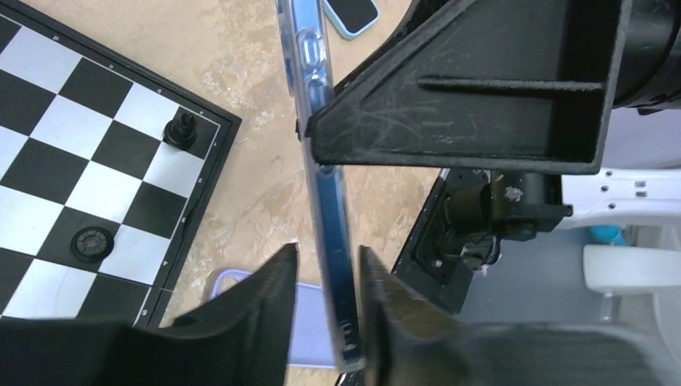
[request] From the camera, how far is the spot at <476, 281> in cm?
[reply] 49.3 cm.
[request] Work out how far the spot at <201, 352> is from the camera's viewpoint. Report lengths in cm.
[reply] 4.3 cm.
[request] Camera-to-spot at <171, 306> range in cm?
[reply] 27.8 cm.
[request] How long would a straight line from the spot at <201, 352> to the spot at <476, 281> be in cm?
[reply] 50.5 cm.
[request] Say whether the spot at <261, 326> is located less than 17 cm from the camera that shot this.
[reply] Yep.
